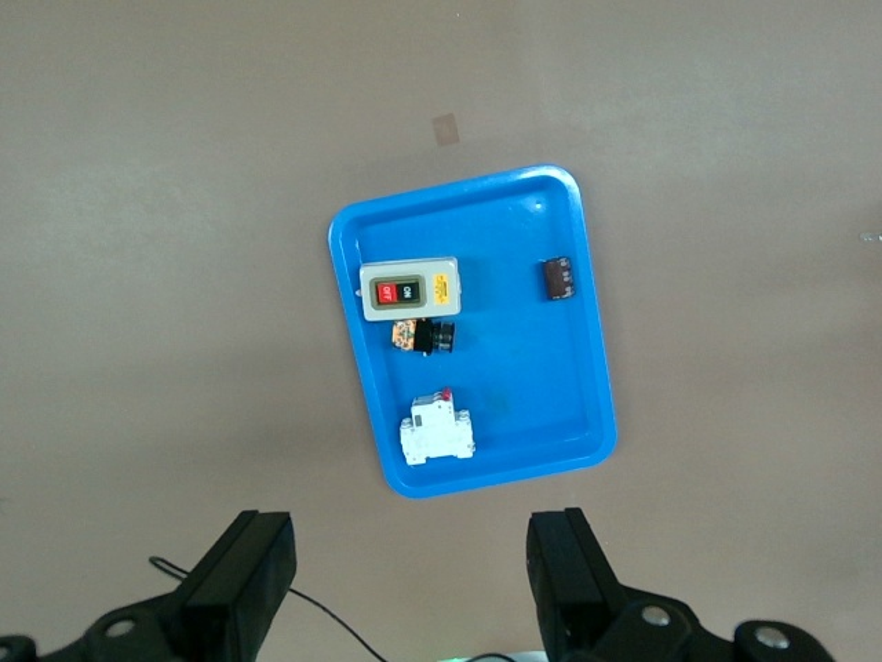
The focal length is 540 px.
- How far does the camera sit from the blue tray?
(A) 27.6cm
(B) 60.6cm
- B
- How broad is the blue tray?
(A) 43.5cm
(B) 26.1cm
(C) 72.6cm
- B
